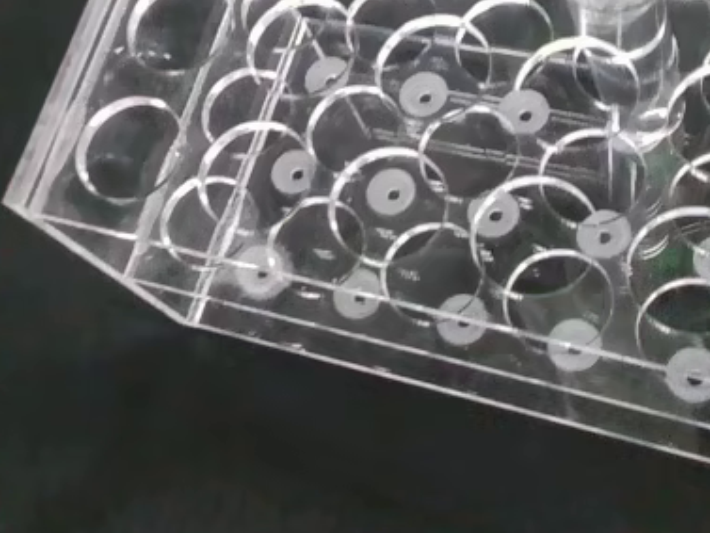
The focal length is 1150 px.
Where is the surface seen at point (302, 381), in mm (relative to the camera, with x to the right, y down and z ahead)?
(-11, 25, 249)

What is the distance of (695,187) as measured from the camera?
234 mm

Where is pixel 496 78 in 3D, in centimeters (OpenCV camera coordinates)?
(3.1, -4.2, 25.3)

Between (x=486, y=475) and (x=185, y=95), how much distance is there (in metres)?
0.097

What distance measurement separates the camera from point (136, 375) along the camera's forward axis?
26.0 cm

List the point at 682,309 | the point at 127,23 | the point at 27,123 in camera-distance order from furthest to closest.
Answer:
the point at 27,123 → the point at 682,309 → the point at 127,23

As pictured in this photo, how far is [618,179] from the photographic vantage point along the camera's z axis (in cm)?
23.9

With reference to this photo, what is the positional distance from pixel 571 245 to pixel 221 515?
0.303ft

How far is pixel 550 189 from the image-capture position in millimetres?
243

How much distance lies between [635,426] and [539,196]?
2.04 inches

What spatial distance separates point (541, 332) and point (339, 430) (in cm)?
4.7

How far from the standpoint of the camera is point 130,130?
0.211 meters

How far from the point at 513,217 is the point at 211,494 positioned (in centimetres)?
8.7

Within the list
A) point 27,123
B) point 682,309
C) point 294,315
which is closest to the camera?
point 682,309

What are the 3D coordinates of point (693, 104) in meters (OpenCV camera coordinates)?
(0.070, -0.034, 0.237)

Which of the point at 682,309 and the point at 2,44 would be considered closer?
the point at 682,309

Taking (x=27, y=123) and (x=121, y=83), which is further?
(x=27, y=123)

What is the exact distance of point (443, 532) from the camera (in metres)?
0.231

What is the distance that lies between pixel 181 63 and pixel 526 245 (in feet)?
0.263

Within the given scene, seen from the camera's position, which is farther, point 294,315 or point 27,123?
point 27,123

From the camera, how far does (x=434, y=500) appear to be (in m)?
0.233

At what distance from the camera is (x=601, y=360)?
231 mm

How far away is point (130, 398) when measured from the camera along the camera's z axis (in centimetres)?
25.9
